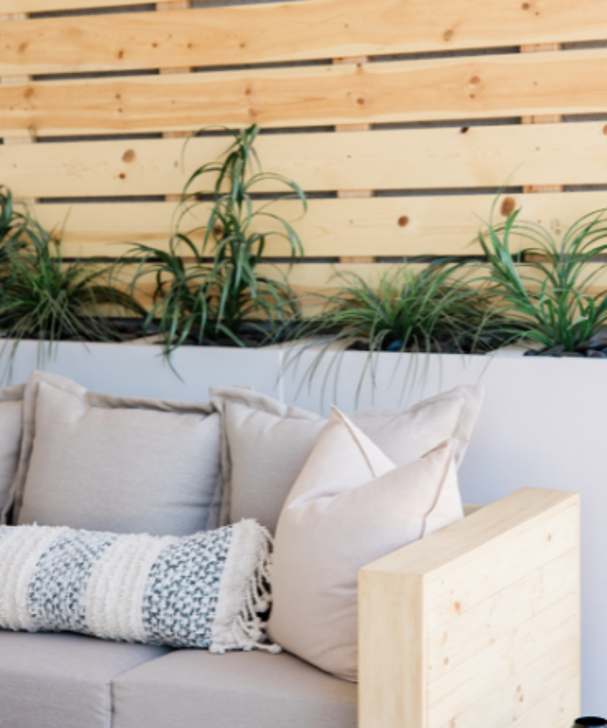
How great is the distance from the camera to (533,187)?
3.17 meters

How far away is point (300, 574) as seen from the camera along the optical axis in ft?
7.38

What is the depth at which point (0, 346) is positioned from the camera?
346 centimetres

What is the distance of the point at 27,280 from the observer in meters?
3.60

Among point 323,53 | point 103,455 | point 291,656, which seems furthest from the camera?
point 323,53

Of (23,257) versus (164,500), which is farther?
(23,257)

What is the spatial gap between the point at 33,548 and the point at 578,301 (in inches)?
60.5

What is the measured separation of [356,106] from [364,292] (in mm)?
561

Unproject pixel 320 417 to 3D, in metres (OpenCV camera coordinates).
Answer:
(0.04, 0.13, 2.84)

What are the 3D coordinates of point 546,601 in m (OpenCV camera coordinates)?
(0.51, 0.50, 2.38)

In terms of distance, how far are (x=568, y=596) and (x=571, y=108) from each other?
135 centimetres

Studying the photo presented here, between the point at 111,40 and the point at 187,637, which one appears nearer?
the point at 187,637

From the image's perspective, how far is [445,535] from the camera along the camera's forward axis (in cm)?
216

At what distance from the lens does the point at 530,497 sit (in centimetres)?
254

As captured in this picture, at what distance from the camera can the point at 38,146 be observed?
3.76 meters

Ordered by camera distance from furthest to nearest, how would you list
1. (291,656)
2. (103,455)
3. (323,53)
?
(323,53), (103,455), (291,656)

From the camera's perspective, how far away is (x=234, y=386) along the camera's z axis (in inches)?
119

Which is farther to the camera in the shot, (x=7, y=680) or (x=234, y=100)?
(x=234, y=100)

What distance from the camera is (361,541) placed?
2173 mm

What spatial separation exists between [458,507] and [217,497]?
0.69m

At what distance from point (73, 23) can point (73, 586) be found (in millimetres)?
1971

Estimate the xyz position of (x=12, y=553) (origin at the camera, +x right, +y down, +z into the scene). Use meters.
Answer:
(-0.64, 0.42, 2.54)

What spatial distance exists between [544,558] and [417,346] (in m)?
0.82
